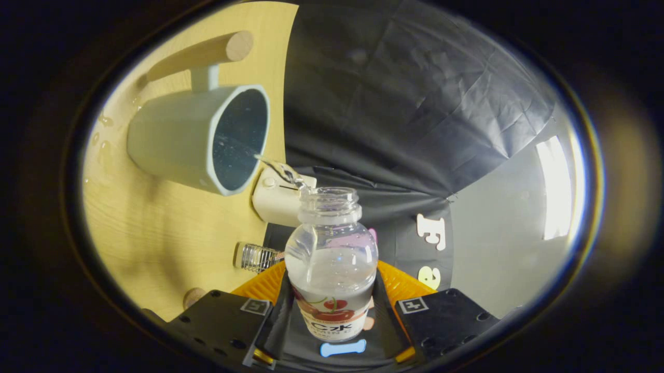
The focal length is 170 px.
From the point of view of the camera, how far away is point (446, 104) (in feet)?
1.809

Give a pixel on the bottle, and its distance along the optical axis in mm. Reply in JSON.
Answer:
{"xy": [332, 259], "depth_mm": 93}

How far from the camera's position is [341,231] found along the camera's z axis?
9.9cm

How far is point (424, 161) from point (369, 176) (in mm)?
390

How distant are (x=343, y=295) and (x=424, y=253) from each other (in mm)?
1177

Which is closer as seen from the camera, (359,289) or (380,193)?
(359,289)

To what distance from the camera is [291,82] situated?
0.579 meters

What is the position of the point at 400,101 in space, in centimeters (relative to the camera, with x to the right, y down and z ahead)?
(28.7, -47.0, 61.4)

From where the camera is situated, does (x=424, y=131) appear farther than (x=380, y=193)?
No

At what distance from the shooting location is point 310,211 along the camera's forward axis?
0.100 metres

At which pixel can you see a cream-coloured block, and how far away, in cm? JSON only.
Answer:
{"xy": [277, 199], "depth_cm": 40.8}

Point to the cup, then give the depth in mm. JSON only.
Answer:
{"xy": [199, 137], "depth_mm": 48}

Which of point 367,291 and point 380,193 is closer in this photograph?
point 367,291

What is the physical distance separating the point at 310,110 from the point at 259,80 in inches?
17.32

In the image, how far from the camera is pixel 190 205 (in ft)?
0.575

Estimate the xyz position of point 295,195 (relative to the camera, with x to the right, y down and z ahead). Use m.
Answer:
(-0.103, 0.005, 0.423)

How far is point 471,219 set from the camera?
124.4 centimetres

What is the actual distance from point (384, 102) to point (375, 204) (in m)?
0.725

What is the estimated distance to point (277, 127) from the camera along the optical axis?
0.559 m

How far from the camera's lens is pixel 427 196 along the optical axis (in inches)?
51.19

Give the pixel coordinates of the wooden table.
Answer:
(155,233)

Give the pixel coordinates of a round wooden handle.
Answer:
(205,52)
